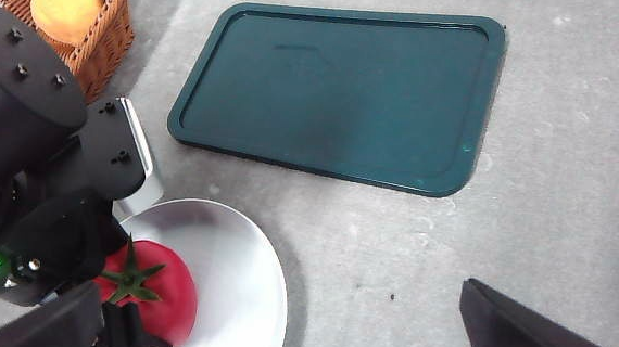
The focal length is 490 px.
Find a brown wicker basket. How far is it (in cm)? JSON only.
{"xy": [93, 60], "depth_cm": 47.0}
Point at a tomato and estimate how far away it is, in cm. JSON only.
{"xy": [144, 274], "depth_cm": 30.5}
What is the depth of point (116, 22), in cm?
48.3
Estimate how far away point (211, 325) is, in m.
0.35
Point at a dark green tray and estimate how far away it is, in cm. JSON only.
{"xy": [371, 98], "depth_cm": 39.8}
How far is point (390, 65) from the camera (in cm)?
40.8
